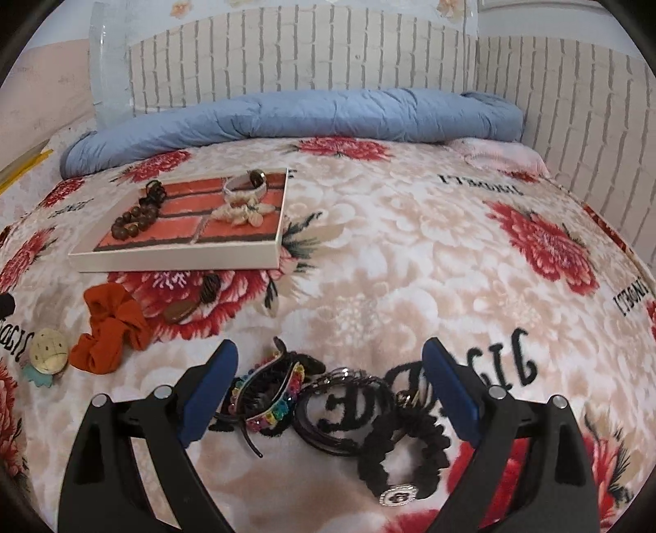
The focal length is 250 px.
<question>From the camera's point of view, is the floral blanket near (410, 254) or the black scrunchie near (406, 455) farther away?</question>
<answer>the floral blanket</answer>
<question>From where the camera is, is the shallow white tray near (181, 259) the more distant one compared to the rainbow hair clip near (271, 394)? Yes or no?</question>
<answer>yes</answer>
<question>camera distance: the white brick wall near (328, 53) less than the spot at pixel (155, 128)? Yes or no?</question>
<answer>no</answer>
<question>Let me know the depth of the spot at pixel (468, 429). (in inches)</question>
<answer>2.4 inches</answer>
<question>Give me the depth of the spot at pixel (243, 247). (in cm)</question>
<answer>24.3 centimetres</answer>
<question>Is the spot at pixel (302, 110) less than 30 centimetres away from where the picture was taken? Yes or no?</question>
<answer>no</answer>
